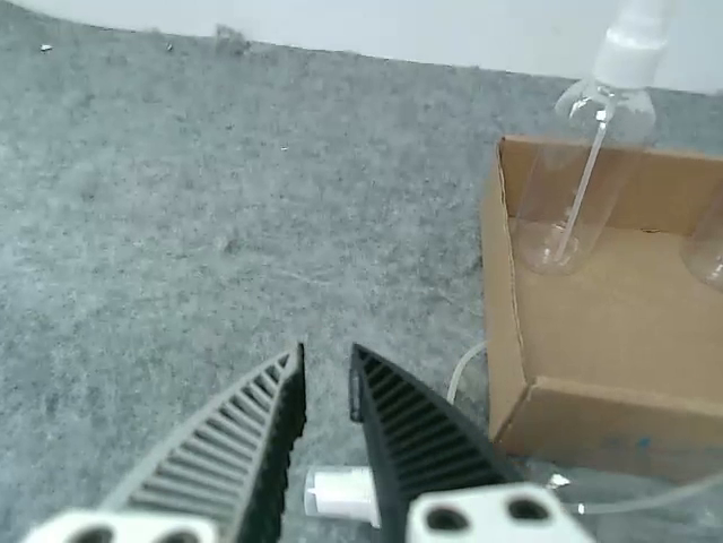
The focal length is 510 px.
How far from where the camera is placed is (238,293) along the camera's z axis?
0.770ft

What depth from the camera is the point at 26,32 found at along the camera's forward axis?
1.187 feet

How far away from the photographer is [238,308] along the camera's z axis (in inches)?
9.05

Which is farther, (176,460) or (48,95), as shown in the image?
(48,95)

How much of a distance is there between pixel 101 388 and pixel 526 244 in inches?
8.25

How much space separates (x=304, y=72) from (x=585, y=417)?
27.3 cm

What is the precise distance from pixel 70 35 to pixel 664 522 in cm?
44.9

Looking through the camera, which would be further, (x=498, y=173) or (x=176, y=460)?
(x=498, y=173)

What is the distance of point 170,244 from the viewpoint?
0.822ft

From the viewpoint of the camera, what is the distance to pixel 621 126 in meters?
0.214

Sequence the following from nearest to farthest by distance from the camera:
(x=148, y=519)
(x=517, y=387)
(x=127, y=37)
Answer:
(x=148, y=519) < (x=517, y=387) < (x=127, y=37)

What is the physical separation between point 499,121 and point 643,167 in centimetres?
9.1

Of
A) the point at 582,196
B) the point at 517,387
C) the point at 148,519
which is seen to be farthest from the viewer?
the point at 582,196

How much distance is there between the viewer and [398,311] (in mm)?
232

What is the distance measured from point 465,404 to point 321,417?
0.061 metres

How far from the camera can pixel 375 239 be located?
10.06 inches

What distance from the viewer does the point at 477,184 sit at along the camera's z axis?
0.939 feet

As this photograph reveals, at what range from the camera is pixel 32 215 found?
0.855 ft

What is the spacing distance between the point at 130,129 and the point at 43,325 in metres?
0.132

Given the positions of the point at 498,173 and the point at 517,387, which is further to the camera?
the point at 498,173

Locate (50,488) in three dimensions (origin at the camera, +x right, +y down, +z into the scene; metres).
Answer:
(-0.114, 0.076, 0.187)

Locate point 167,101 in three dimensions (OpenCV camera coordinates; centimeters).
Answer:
(-12.0, -11.0, 31.7)

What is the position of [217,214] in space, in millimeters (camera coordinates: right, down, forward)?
(-74, -33, 263)
